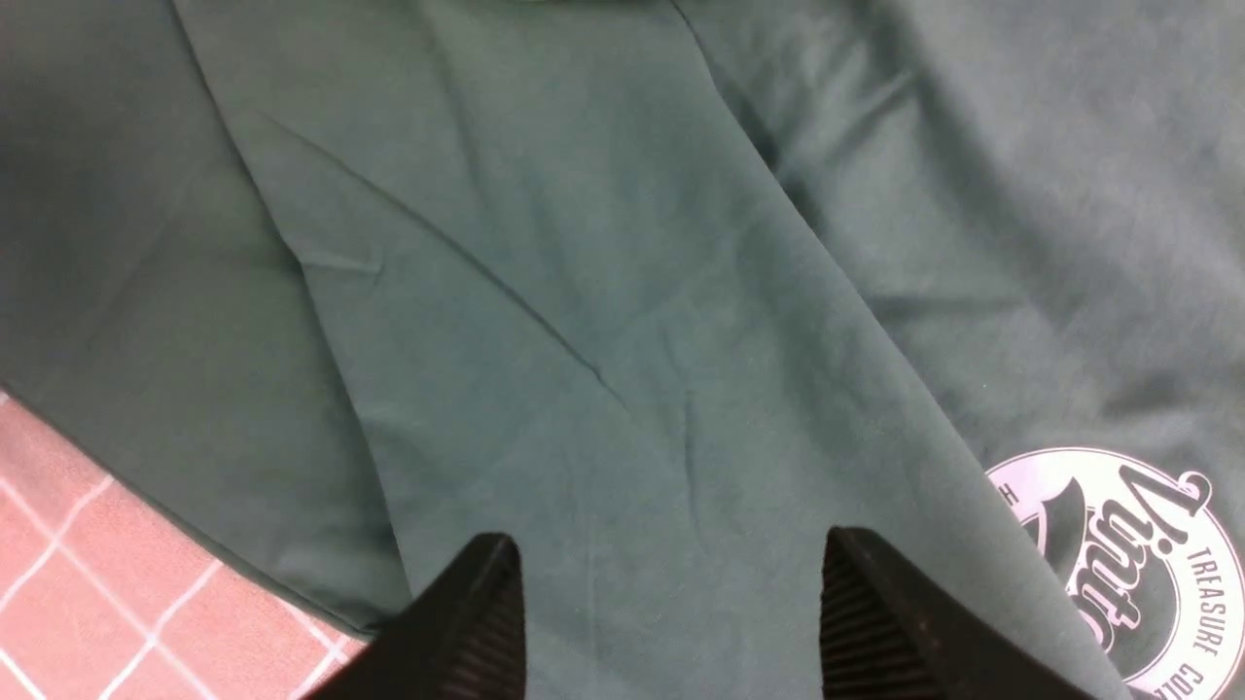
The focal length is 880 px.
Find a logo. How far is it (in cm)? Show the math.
Position in the image: (1121, 526)
Edge pixels: (1073, 603), (1210, 512)
Apparent span = sqrt((1210 - 1073)^2 + (603 - 512)^2) = 164 px
True span: about 4.5 cm
Depth = focal length * true span / apparent span = 880 * 4.5 / 164 = 24.1 cm
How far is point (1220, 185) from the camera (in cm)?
25.7
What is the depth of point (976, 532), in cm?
25.2
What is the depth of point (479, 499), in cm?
27.3
